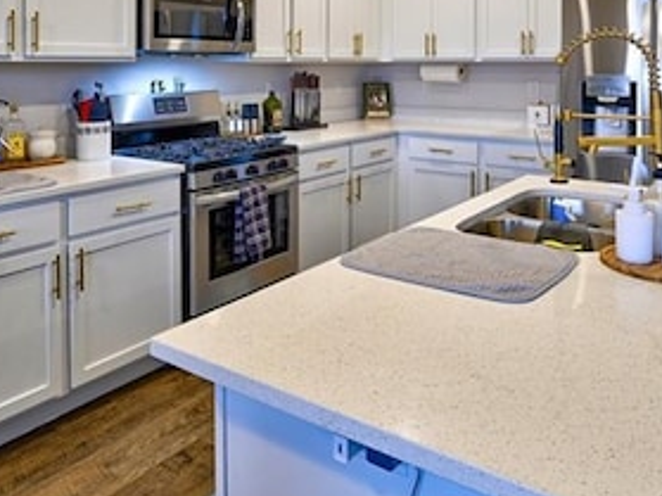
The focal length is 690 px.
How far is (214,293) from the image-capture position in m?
3.30

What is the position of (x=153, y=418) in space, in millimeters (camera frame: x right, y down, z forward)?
(-709, 660, 2817)

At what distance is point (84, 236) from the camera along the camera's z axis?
8.73 feet

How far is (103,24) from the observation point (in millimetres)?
2905

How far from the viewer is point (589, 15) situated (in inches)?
143

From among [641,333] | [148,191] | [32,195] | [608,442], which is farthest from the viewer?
[148,191]

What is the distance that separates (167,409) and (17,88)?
1533 mm

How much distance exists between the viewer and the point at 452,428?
92 cm

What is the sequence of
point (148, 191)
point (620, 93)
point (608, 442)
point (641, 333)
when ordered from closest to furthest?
point (608, 442)
point (641, 333)
point (148, 191)
point (620, 93)

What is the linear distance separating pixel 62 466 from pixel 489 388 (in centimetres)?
196

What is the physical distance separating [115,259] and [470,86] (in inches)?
119

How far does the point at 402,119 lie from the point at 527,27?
1295 mm

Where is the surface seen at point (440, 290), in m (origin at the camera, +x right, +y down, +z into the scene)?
(0.22, 0.08, 1.44)

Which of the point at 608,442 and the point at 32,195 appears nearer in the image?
the point at 608,442

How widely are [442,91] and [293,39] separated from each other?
140 centimetres

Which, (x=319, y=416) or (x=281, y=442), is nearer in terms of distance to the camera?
(x=319, y=416)

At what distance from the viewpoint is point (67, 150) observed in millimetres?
3227

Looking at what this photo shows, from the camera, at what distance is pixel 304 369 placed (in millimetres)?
1088

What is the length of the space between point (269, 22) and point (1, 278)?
2193 mm

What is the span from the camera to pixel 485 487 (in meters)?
0.84

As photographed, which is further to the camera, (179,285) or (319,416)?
(179,285)

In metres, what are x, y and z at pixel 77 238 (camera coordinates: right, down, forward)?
(-0.98, -0.05, 2.64)

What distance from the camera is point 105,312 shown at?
9.24 feet
